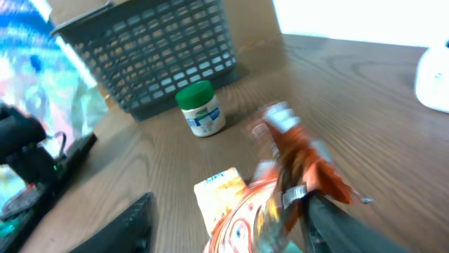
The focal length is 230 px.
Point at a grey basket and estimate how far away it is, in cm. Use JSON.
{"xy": [151, 45], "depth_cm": 53.5}
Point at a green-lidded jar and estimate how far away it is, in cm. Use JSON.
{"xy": [197, 100], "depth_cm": 37.4}
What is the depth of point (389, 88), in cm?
32.6
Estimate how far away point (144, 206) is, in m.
0.08
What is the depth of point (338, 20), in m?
0.59
